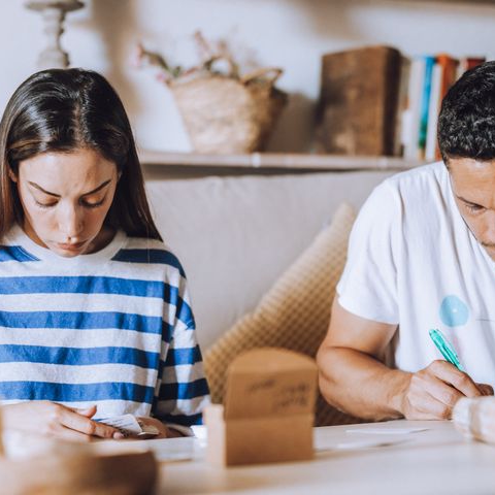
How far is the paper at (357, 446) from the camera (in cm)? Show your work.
Opposite edges: (317, 447), (397, 443)
Actual size ≈ 8.2 cm
Size in pixels = √((397 - 317)² + (447 - 443)²) = 80 px
Focal length ≈ 930 px
Depth = focal length × actual size / size in pixels = 930 × 8.2 / 80 = 95.3 cm
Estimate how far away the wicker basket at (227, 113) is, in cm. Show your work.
Opposite edges: (173, 99), (287, 99)
Actual size ≈ 29.3 cm
Size in pixels = 287 - 173 = 114 px
Depth = focal length × actual size / size in pixels = 930 × 29.3 / 114 = 239.0 cm
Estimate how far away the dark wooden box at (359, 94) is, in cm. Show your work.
Opposite edges: (359, 47), (359, 155)
Actual size ≈ 29.7 cm
Size in pixels = 155 - 47 = 108 px
Depth = focal length × actual size / size in pixels = 930 × 29.7 / 108 = 255.8 cm
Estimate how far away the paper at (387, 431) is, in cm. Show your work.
Opposite edges: (346, 431), (427, 430)
Actual size ≈ 9.6 cm
Size in pixels = √((427 - 346)² + (431 - 430)²) = 81 px
Depth = focal length × actual size / size in pixels = 930 × 9.6 / 81 = 110.2 cm
